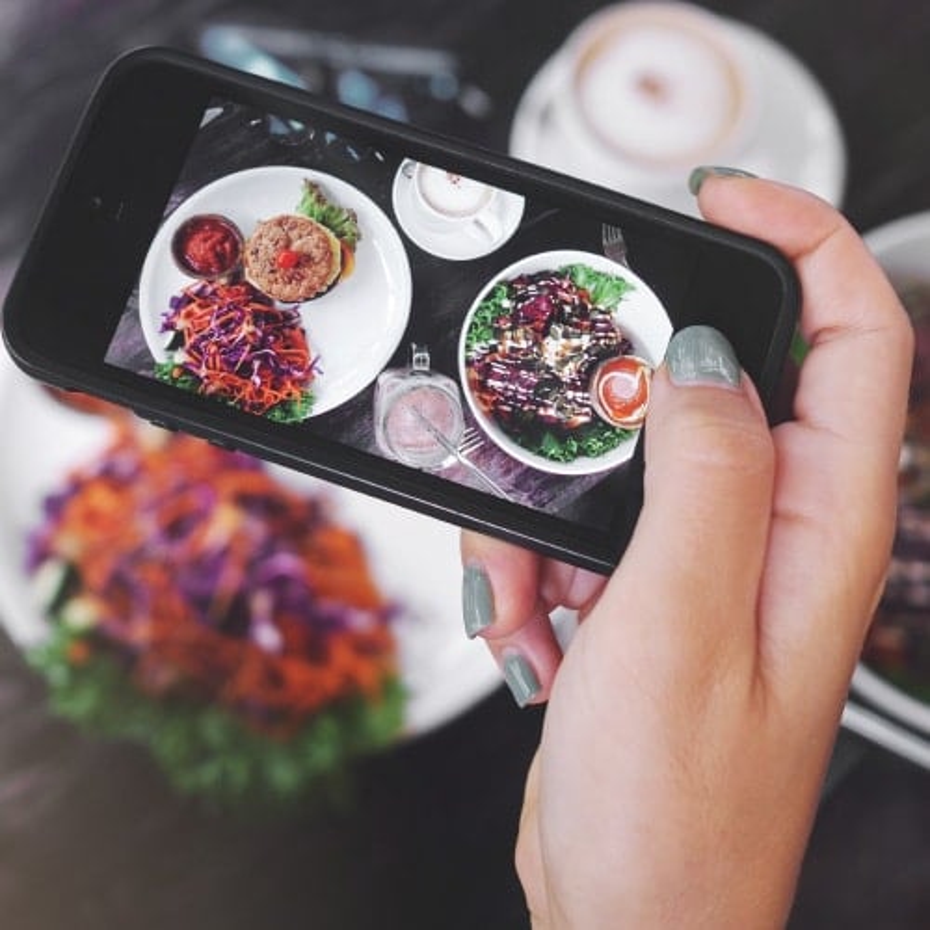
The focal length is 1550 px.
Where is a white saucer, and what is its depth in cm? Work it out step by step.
Pixel: (770, 155)
Endpoints: (510, 132), (841, 129)
Size in the image = √((841 − 510)² + (132 − 129)²) = 331 px
True size ≈ 14.3 cm
Distance = focal length × true size ÷ size in the image = 1550 × 14.3 ÷ 331 = 67.0 cm
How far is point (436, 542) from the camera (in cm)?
65.4
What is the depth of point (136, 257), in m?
0.517
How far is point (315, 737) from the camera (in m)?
0.655
